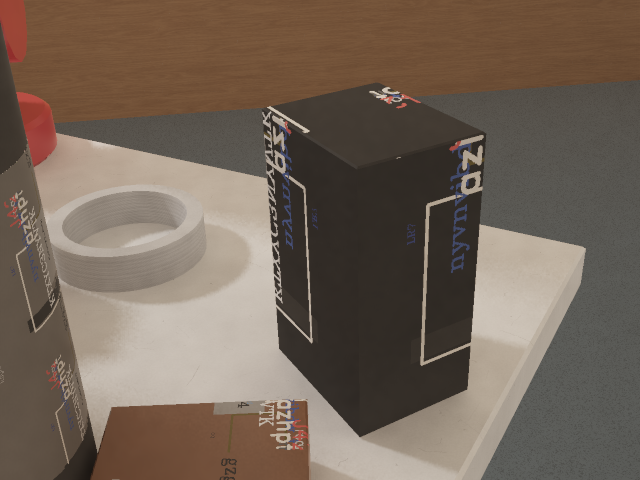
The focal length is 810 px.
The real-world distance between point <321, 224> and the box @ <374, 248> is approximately 2.9 centimeters.
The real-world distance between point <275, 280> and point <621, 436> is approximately 140.7 centimeters.
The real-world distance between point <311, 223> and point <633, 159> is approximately 265.5 centimeters.
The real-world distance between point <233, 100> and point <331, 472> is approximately 304.2 centimeters.
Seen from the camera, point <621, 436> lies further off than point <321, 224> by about 127.0 centimeters.
